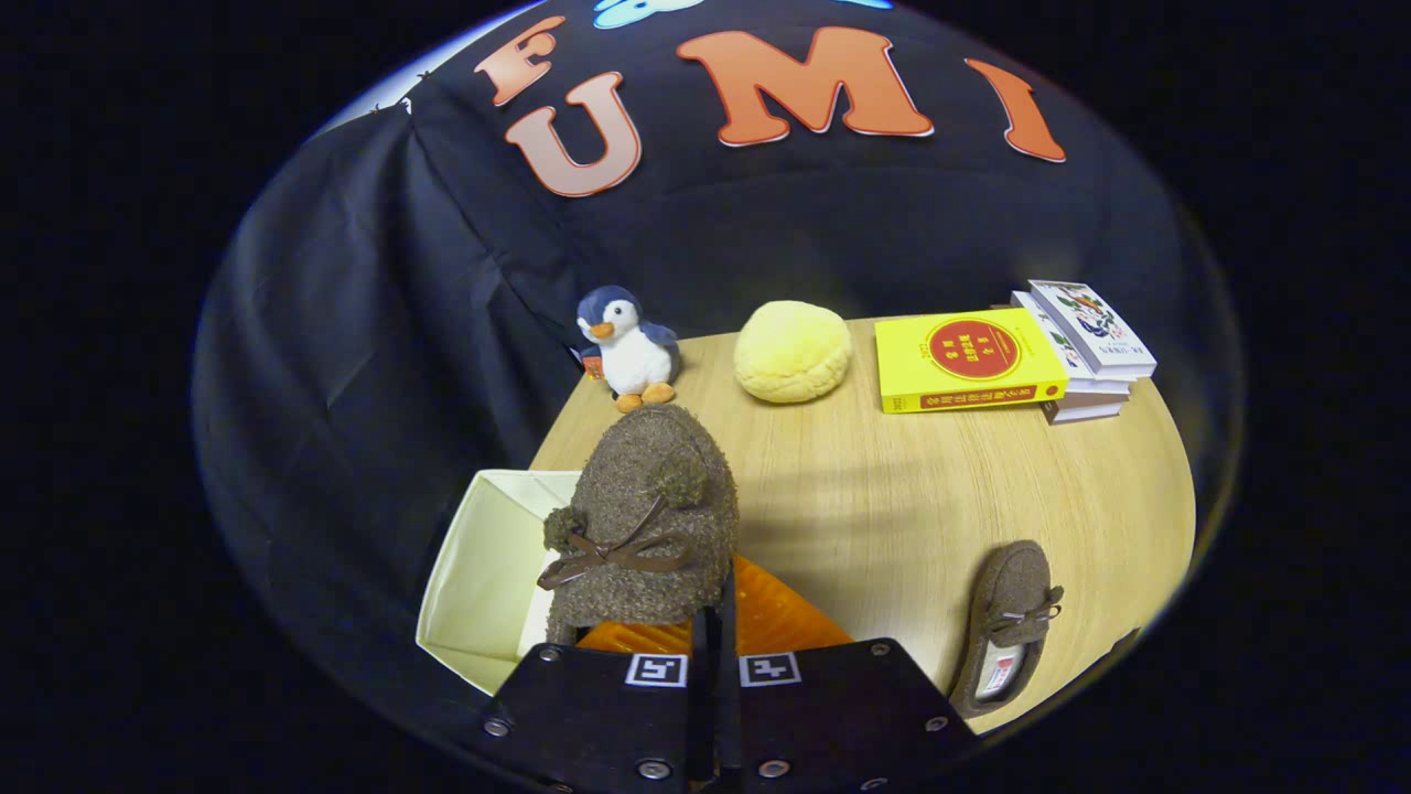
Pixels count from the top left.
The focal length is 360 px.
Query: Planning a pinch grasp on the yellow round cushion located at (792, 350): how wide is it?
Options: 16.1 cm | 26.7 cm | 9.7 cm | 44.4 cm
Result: 16.1 cm
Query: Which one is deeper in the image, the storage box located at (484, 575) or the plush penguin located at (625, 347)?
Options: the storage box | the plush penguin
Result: the plush penguin
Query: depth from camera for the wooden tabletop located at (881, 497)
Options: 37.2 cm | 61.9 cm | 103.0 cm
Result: 37.2 cm
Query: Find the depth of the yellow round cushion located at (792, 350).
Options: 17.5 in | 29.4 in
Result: 17.5 in
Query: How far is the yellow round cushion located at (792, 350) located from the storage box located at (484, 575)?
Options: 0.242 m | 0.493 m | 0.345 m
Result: 0.493 m
